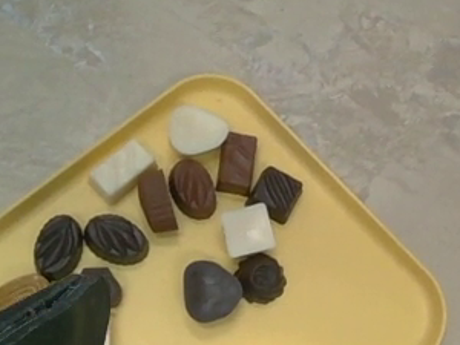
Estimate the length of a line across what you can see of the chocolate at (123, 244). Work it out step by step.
Actual span ≈ 3.4 cm
Endpoints: (89, 222), (143, 258)
Span in the image = sqrt((143 - 89)^2 + (258 - 222)^2) = 65 px
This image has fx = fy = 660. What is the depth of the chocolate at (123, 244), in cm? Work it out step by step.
Depth = focal length * actual span / span in the image = 660 * 3.4 / 65 = 34.5 cm
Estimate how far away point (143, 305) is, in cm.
36.0
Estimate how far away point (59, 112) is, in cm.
38.8
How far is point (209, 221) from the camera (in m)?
0.39
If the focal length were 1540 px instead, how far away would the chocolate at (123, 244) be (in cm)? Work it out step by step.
Depth = focal length * actual span / span in the image = 1540 * 3.4 / 65 = 80.6 cm
